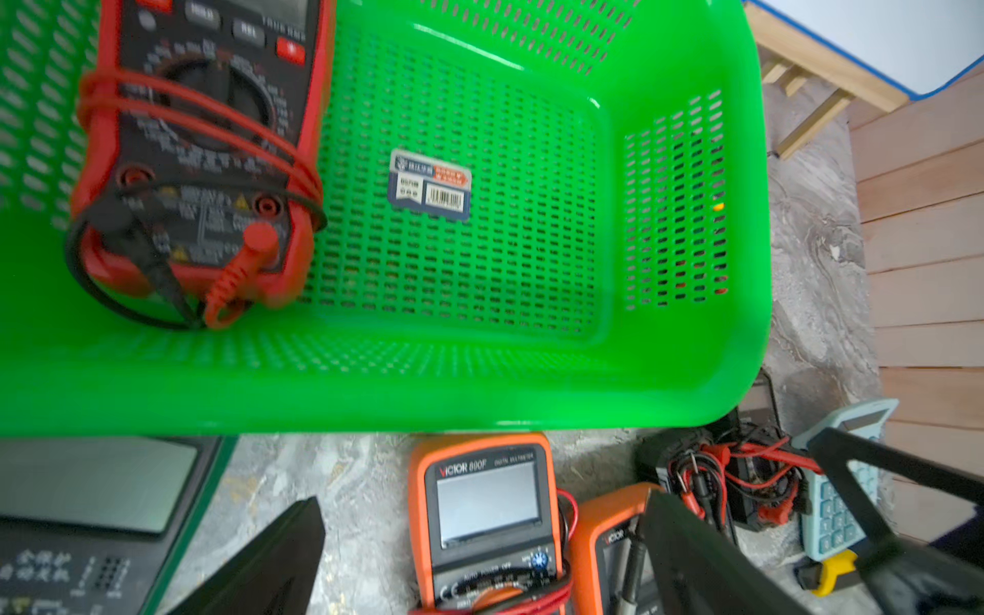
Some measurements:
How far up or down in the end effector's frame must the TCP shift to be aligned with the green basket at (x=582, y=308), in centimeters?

2.6 cm down

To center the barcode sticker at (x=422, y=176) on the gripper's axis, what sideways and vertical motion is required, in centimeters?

3.9 cm left and 6.2 cm up

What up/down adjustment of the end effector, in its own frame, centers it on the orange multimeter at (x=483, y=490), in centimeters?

7.3 cm down

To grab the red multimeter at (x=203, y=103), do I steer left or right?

left

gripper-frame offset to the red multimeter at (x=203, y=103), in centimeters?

10.3 cm left, 9.6 cm up and 8.4 cm forward

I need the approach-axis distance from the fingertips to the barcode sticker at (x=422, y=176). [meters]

0.172 m

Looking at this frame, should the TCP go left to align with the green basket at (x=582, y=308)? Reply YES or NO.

NO

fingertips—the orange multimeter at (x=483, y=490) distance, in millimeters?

95 mm

